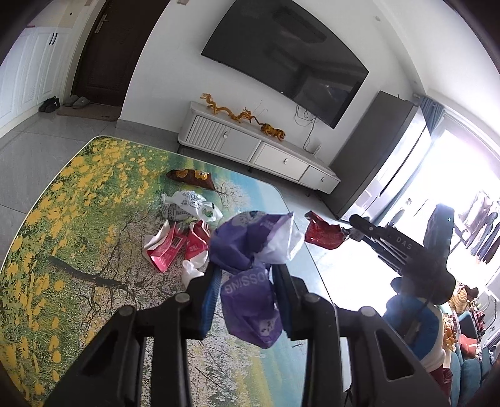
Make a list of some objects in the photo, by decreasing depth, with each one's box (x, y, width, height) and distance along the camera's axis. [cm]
1. golden dragon figurine: [200, 93, 86, 48]; 163.9 cm
2. gray refrigerator: [321, 91, 110, 132]; 159.7 cm
3. white TV cabinet: [178, 102, 162, 91]; 152.6 cm
4. brown snack package: [167, 169, 49, 22]; 41.1 cm
5. white plastic bag: [162, 190, 61, 32]; 29.5 cm
6. pink snack package: [147, 224, 40, 49]; 23.7 cm

